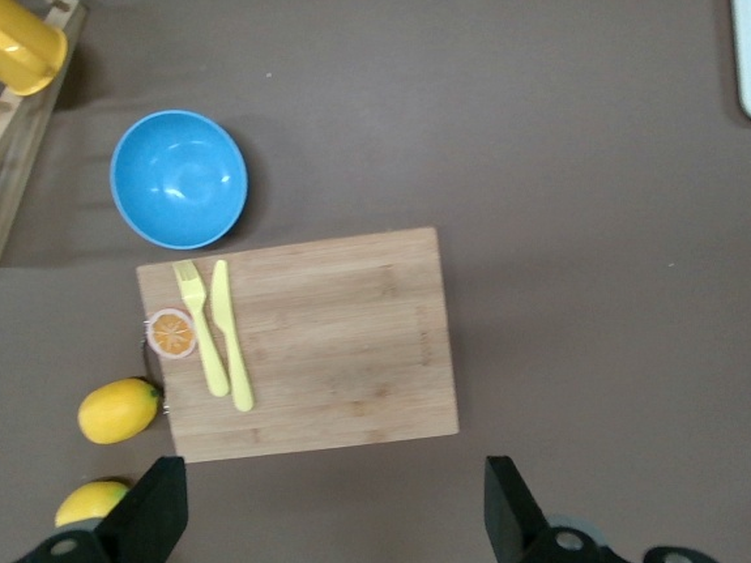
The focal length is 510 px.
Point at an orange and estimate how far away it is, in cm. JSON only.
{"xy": [171, 336], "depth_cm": 56.4}
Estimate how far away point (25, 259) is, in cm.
57.1
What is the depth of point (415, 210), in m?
0.551
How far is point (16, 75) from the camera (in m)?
0.458
